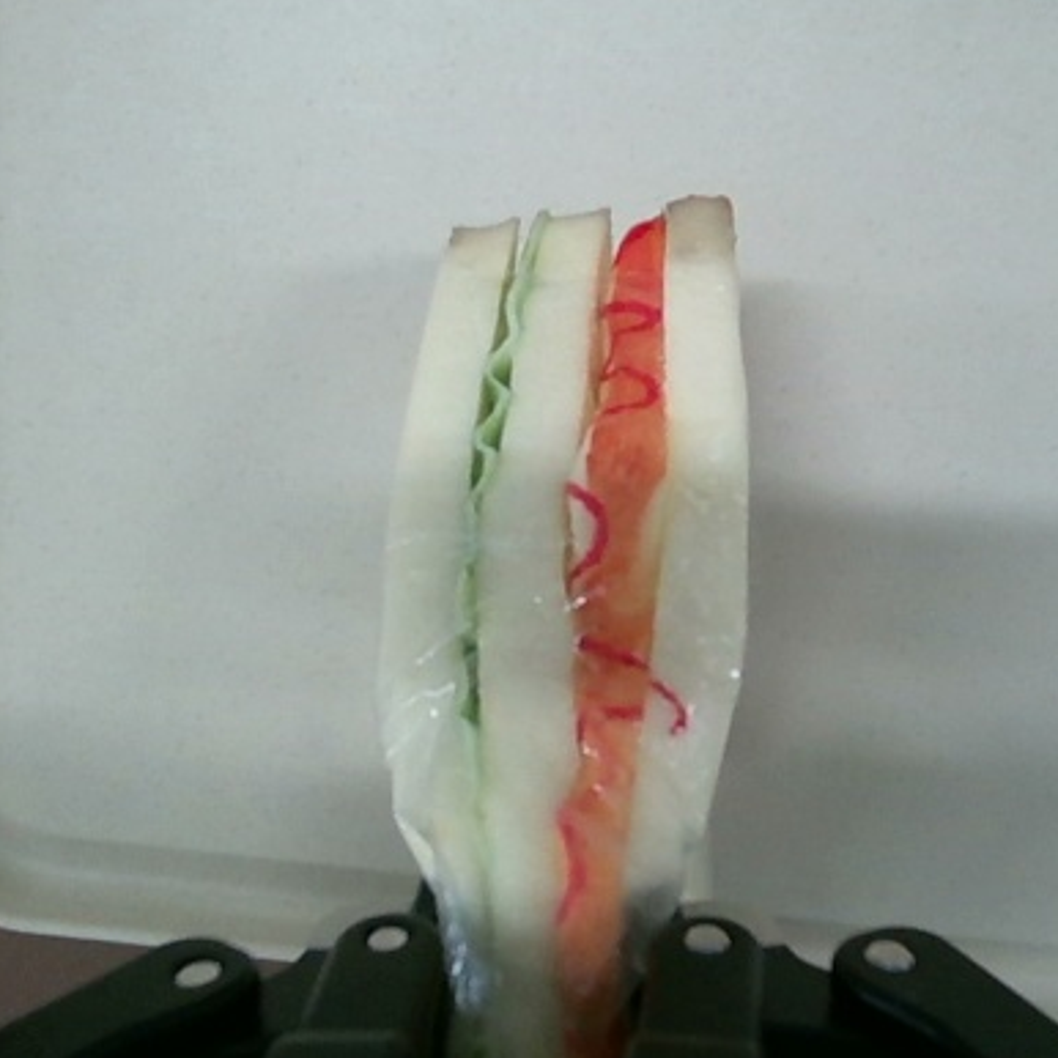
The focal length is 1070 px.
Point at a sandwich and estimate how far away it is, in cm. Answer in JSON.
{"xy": [568, 642], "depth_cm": 13.0}
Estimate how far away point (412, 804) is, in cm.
12.8
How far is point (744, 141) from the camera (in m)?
0.216
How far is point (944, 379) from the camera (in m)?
0.225
